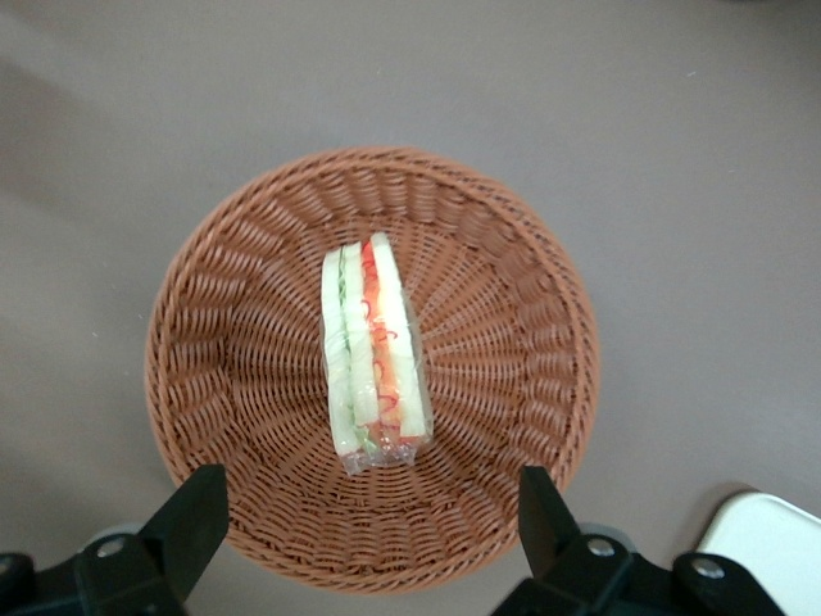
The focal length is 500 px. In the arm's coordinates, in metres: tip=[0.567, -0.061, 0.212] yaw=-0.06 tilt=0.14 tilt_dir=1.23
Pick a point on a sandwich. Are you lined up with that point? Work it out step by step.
Sandwich: at (372, 352)
Going straight down, the gripper lands at: (382, 413)
Offset right in the image ~ -0.005 m
Offset up in the image ~ 0.029 m
Image right, in the arm's axes = (cos(yaw), sin(yaw)) = (cos(-0.06), sin(-0.06)) = (0.998, -0.060)
Image up, in the arm's axes = (-sin(yaw), cos(yaw)) = (0.060, 0.998)
Move = offset right * image right + offset up * image up = -0.005 * (0.998, -0.060) + 0.029 * (0.060, 0.998) = (-0.003, 0.029) m
Goal = tip + move = (0.567, -0.061) + (-0.003, 0.029) = (0.564, -0.032) m
Distance to move = sqrt((-0.003)**2 + 0.029**2) = 0.029 m
Lined up (within 0.02 m)? 0.029 >= 0.02, so no
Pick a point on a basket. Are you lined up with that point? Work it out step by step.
Basket: at (513, 295)
Going straight down, the gripper lands at: (382, 413)
Offset right in the image ~ 0.093 m
Offset up in the image ~ 0.058 m
Image right, in the arm's axes = (cos(yaw), sin(yaw)) = (cos(-0.06), sin(-0.06)) = (0.998, -0.060)
Image up, in the arm's axes = (-sin(yaw), cos(yaw)) = (0.060, 0.998)
Move = offset right * image right + offset up * image up = 0.093 * (0.998, -0.060) + 0.058 * (0.060, 0.998) = (0.096, 0.052) m
Goal = tip + move = (0.567, -0.061) + (0.096, 0.052) = (0.663, -0.009) m
Distance to move = sqrt(0.096**2 + 0.052**2) = 0.109 m
Lined up (within 0.02 m)? 0.109 >= 0.02, so no
